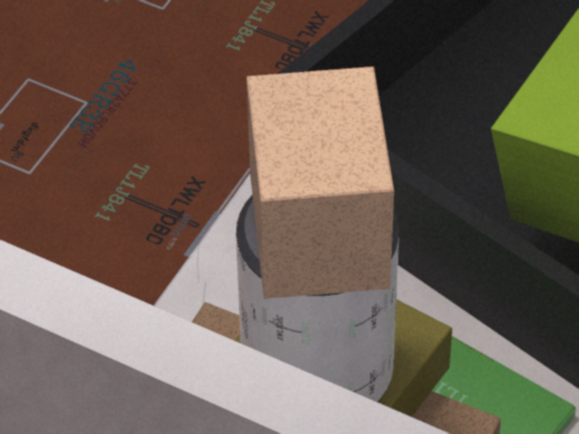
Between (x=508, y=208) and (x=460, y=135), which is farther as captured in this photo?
(x=460, y=135)

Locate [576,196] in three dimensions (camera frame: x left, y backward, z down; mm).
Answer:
(-153, -1200, -11)

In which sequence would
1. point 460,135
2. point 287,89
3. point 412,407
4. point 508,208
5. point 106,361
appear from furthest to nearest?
1. point 460,135
2. point 508,208
3. point 412,407
4. point 287,89
5. point 106,361

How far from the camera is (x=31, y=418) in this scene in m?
0.633

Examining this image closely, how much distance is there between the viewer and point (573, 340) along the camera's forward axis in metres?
1.201

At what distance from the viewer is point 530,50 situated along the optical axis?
1387 mm

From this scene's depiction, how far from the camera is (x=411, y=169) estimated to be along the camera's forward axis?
123.0 centimetres

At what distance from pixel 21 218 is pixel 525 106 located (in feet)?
3.646

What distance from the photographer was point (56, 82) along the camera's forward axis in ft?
7.741

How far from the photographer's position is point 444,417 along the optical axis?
112.7cm

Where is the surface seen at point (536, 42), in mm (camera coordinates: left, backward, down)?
(-153, -1391, -107)

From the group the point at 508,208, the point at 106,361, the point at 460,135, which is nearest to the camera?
the point at 106,361

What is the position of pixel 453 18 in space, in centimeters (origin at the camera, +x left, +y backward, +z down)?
(-10.1, -138.6, -12.2)

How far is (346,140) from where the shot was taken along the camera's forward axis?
3.151 feet

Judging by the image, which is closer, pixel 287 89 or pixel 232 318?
pixel 287 89

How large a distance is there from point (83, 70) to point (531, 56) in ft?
3.455

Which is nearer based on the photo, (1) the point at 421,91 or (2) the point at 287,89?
(2) the point at 287,89

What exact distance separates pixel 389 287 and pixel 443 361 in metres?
0.148

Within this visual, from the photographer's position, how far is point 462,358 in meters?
1.228

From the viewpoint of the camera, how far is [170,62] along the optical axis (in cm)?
237.6

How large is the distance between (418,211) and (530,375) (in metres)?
0.109

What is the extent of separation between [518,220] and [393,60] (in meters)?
0.157

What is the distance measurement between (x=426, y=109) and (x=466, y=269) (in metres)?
0.154
